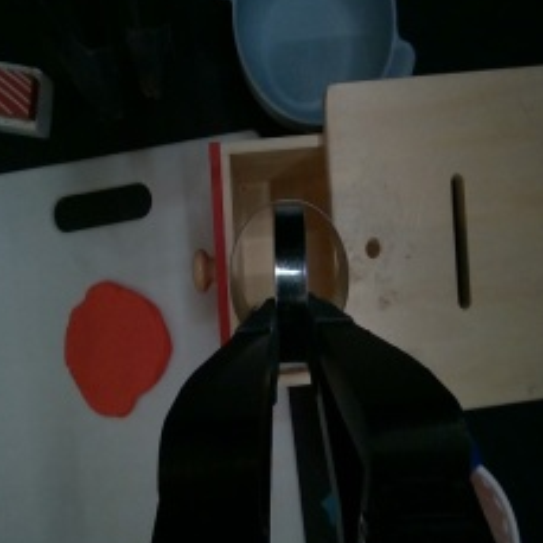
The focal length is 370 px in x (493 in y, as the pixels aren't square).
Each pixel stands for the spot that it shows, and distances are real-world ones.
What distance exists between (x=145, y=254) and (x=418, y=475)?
0.30 meters

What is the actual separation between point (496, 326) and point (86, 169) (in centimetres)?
33.4

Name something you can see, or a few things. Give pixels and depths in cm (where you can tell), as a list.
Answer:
- drawer [221, 205]
- white board [110, 252]: 32.7 cm

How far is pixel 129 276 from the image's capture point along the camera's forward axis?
12.86 inches

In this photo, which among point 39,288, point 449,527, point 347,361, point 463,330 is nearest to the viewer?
point 449,527

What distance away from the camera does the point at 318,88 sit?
0.34 meters

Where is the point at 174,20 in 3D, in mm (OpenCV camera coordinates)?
(-89, -173, 338)

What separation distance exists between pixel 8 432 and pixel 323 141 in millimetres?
319

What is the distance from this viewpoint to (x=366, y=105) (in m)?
0.23

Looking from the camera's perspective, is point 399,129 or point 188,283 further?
point 188,283

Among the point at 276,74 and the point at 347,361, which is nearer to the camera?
the point at 347,361

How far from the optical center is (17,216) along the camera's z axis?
12.72 inches

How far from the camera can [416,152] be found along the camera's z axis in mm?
231

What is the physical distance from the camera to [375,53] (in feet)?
1.05

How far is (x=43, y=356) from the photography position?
32.0 cm

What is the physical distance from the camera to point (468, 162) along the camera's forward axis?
0.23 m

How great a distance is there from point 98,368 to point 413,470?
0.31 metres

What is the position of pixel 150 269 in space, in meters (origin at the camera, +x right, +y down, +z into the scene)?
(-0.107, -0.002, 0.328)
